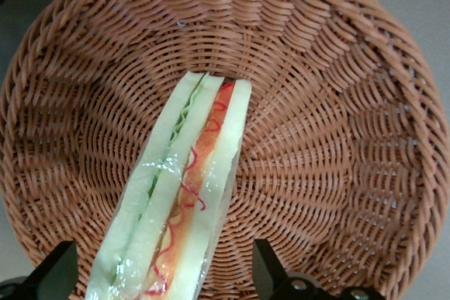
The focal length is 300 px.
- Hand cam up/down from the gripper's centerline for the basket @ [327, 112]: up
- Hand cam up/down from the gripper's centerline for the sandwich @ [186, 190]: up
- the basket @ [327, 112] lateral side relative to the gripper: right
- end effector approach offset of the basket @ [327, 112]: 0.057 metres
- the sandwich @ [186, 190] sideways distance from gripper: right 0.003 metres
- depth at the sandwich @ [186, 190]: 0.160 metres
